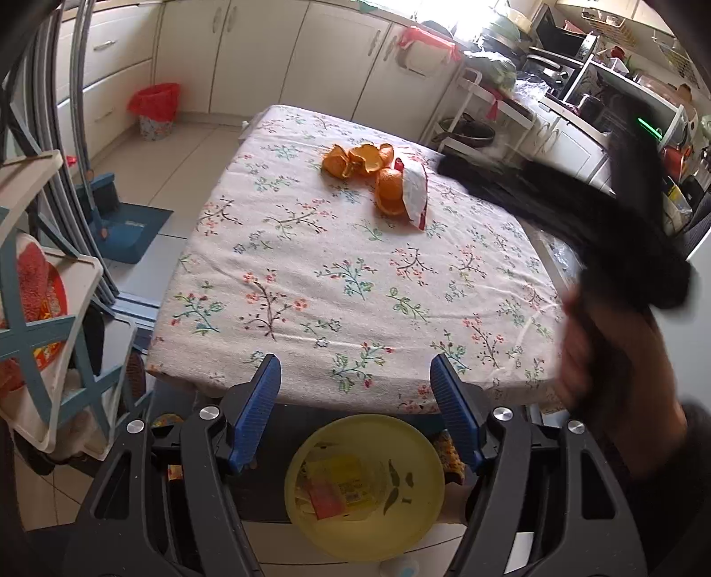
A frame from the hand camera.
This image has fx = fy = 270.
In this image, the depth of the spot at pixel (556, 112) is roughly 74.3 centimeters.
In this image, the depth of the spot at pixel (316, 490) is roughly 34.8 centimeters.
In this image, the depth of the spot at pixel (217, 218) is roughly 22.0 centimeters.
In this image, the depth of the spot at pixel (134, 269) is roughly 57.2 centimeters.
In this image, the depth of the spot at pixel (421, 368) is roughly 20.0 centimeters.
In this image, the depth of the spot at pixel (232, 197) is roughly 24.2 centimeters.
